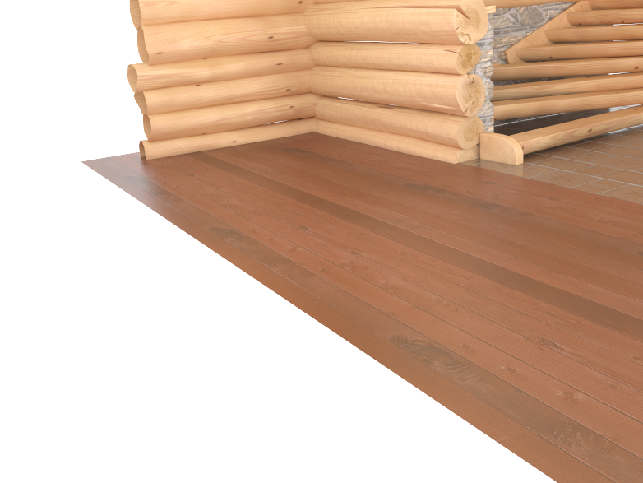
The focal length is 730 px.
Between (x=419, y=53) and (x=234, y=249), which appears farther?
(x=419, y=53)

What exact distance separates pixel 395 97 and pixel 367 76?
645mm

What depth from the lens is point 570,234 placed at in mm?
5105

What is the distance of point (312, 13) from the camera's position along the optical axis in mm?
9460

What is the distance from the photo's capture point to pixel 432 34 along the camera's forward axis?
7.44 m

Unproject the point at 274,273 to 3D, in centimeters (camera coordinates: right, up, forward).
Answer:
(-31, -21, 488)

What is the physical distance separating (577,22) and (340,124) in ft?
11.0

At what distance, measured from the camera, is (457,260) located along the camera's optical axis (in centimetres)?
481

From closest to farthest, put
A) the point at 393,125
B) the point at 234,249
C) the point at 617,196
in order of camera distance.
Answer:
the point at 234,249 → the point at 617,196 → the point at 393,125

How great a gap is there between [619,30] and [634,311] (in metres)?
6.22

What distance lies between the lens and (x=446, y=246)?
201 inches

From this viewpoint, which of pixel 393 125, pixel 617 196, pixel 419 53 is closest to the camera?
pixel 617 196

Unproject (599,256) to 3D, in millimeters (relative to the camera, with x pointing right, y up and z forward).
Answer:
(1801, -95, 4639)

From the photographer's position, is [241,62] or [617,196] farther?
[241,62]

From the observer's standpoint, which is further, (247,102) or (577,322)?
(247,102)

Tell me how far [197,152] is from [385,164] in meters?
2.73

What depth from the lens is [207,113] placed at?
934cm

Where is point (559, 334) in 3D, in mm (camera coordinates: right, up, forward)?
(1213, -473, 3648)

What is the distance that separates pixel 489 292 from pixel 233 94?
19.7 ft

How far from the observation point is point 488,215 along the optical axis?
5686mm

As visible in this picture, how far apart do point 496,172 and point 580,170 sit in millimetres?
778

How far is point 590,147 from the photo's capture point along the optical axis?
7.70 meters

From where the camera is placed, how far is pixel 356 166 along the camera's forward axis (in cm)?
779
